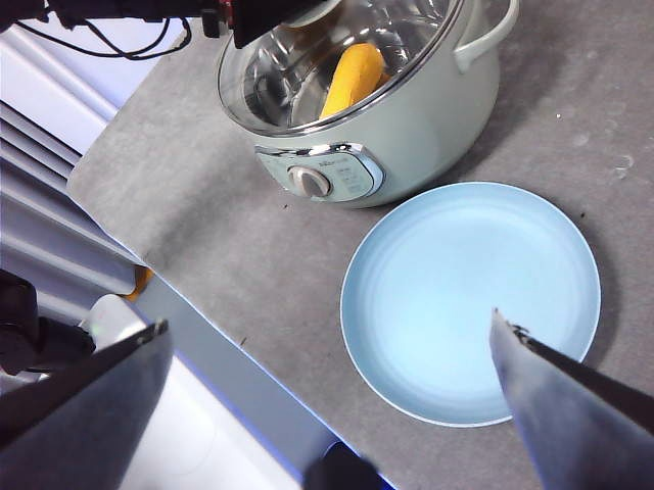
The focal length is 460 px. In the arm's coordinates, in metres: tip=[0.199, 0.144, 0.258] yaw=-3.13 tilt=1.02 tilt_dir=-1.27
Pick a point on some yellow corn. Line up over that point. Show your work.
Yellow corn: pixel (360, 68)
Spot straight below the gripper: (480, 460)
Error right in the image ≈ -0.041 m
Error up in the image ≈ 0.331 m
Image right, in the arm's axes = (cos(yaw), sin(yaw)) = (cos(-3.13), sin(-3.13)) = (-1.000, -0.012)
Image up, in the arm's axes = (-sin(yaw), cos(yaw)) = (0.012, -1.000)
Move = error right × image right + error up × image up = -0.041 × (-1.000, -0.012) + 0.331 × (0.012, -1.000) = (0.045, -0.331) m
Goal = tip + move = (0.199, 0.144) + (0.045, -0.331) = (0.244, -0.187) m
Length of the move = √(0.045² + (-0.331)²) = 0.334 m
Lined up to begin with (within 0.02 m)? 0.334 ≥ 0.02, so no
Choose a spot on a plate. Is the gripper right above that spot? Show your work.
Plate: pixel (468, 249)
Spot straight below the gripper: (480, 460)
Error right in the image ≈ 0.020 m, after correcting for the viewing angle (in raw pixels, the point is left of the landing spot)
Error up in the image ≈ 0.161 m
Image right, in the arm's axes = (cos(yaw), sin(yaw)) = (cos(-3.13), sin(-3.13)) = (-1.000, -0.012)
Image up, in the arm's axes = (-sin(yaw), cos(yaw)) = (0.012, -1.000)
Move = error right × image right + error up × image up = 0.020 × (-1.000, -0.012) + 0.161 × (0.012, -1.000) = (-0.018, -0.161) m
Goal = tip + move = (0.199, 0.144) + (-0.018, -0.161) = (0.181, -0.017) m
Length of the move = √((-0.018)² + (-0.161)²) = 0.162 m
Lined up (within 0.02 m)? 0.162 ≥ 0.02, so no
